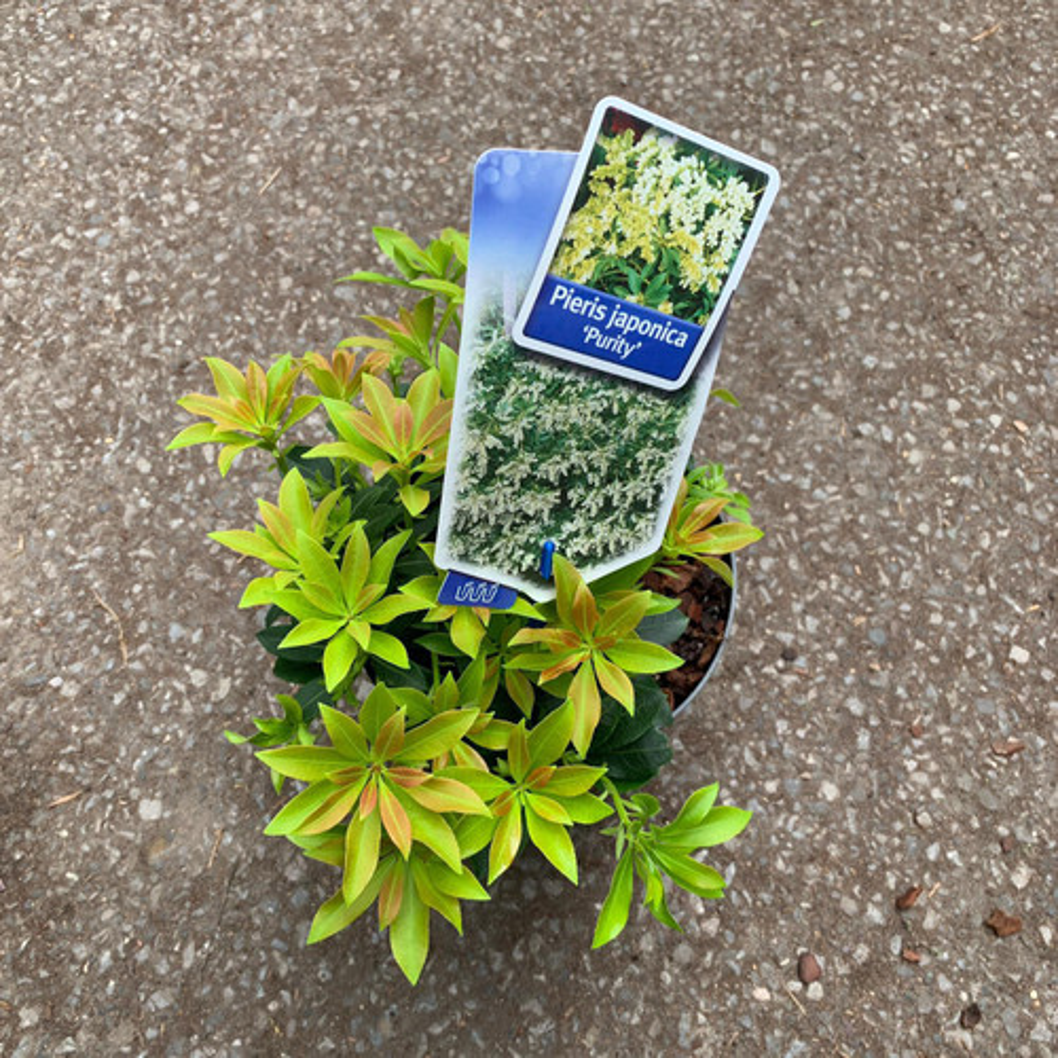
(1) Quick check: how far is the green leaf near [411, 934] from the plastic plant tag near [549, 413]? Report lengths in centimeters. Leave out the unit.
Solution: 19.0
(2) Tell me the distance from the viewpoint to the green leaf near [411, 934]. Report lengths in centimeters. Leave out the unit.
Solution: 50.8
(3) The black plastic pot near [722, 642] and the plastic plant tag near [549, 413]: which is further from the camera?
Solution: black plastic pot
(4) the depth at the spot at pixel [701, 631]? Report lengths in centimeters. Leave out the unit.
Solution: 65.6
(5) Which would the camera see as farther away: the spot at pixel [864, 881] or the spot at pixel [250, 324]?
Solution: spot at pixel [250, 324]
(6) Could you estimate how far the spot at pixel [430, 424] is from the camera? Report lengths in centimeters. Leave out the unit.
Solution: 52.2
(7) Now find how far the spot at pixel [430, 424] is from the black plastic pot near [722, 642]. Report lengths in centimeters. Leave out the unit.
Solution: 19.5
